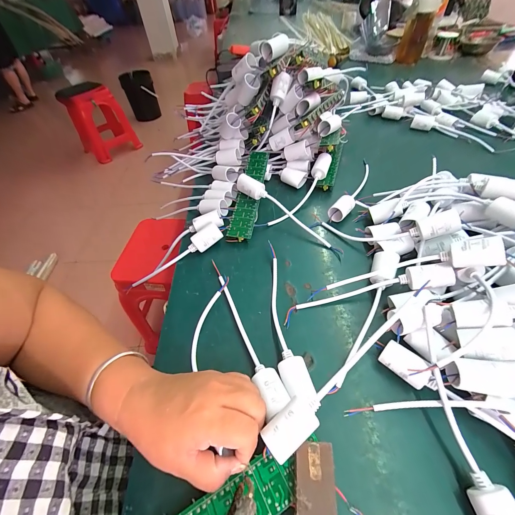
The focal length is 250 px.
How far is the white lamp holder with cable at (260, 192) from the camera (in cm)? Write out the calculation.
Edge pixels: (236, 184), (337, 250)
Real size ≈ 19.5 cm
Size in pixels = sqrt((337 - 236)^2 + (250 - 184)^2) = 121 px
Depth = focal length * real size / size in pixels = 250 * 19.5 / 121 = 40.3 cm
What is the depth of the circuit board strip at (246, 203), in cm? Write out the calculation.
Edge pixels: (264, 151), (237, 242)
Real size ≈ 16.6 cm
Size in pixels = sqrt((264 - 237)^2 + (242 - 151)^2) = 95 px
Depth = focal length * real size / size in pixels = 250 * 16.6 / 95 = 43.7 cm
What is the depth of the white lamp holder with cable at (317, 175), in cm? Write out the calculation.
Edge pixels: (329, 153), (274, 224)
Real size ≈ 15.6 cm
Size in pixels = sqrt((329 - 274)^2 + (224 - 153)^2) = 90 px
Depth = focal length * real size / size in pixels = 250 * 15.6 / 90 = 43.3 cm
